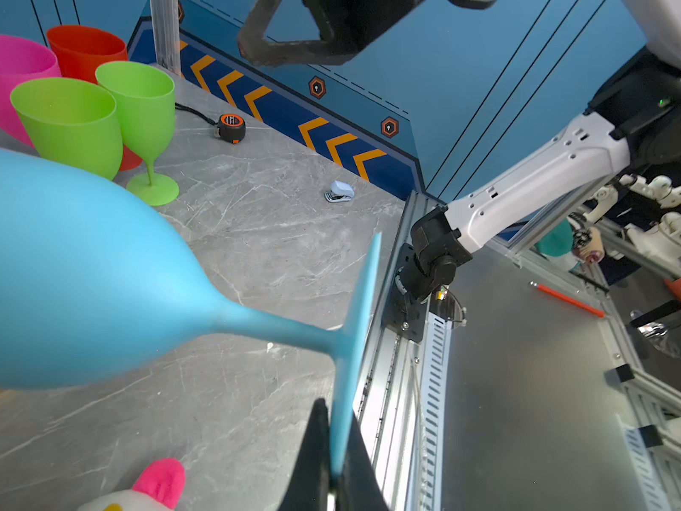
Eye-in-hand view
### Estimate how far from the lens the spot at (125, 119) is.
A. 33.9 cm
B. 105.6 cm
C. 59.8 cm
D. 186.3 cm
A

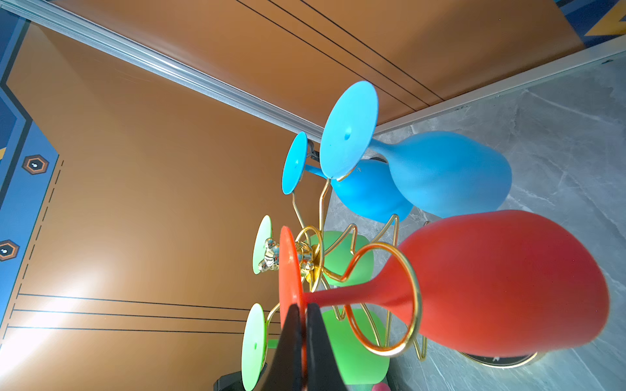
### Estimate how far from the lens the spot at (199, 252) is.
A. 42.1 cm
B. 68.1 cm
B

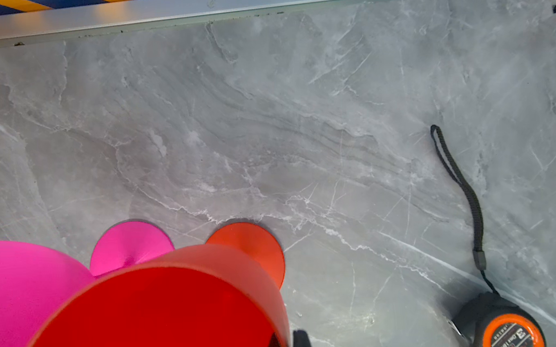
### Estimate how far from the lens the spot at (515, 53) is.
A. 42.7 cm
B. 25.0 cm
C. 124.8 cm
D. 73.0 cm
B

